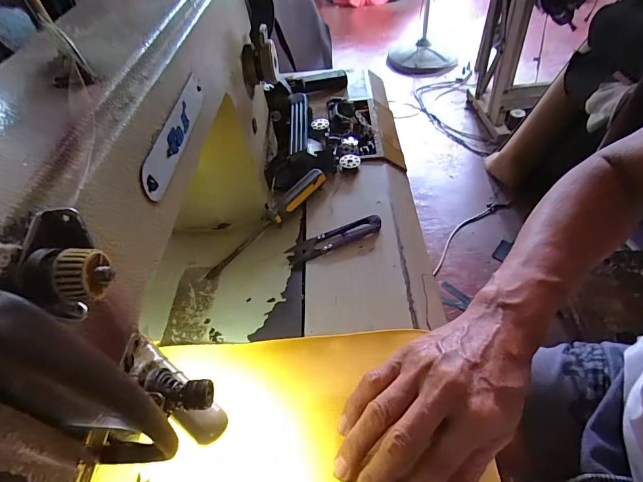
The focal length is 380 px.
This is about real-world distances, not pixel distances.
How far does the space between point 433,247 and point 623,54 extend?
75.8cm

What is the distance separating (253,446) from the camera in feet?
0.87

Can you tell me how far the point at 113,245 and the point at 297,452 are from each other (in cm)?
19.1

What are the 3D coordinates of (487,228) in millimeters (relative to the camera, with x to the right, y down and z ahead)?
(623, -47, 1406)

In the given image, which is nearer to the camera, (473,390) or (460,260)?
(473,390)

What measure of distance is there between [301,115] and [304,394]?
32.2cm

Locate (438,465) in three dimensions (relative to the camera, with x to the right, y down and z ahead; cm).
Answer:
(6.9, 13.1, 22.0)

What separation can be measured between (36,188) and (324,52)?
1567 mm

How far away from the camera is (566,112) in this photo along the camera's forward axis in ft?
4.20

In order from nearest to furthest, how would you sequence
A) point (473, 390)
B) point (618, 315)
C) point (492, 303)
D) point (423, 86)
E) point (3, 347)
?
1. point (3, 347)
2. point (473, 390)
3. point (492, 303)
4. point (618, 315)
5. point (423, 86)

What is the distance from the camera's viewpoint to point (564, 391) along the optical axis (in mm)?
415

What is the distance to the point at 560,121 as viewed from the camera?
1.31 metres

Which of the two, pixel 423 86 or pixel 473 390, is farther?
pixel 423 86

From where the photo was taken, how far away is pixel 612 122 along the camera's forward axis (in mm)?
837

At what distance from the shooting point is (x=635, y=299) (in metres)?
0.65

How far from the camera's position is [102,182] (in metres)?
0.14

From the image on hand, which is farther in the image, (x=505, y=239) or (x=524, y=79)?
(x=524, y=79)

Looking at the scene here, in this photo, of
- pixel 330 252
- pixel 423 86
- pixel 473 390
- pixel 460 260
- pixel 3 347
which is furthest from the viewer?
pixel 423 86

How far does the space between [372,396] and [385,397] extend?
13mm

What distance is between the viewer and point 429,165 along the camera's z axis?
1.72 m

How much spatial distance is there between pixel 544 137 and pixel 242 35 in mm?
1345

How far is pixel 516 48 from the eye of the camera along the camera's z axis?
155.7 centimetres

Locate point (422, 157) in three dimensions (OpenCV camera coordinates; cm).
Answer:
(47.3, -38.9, 175.9)
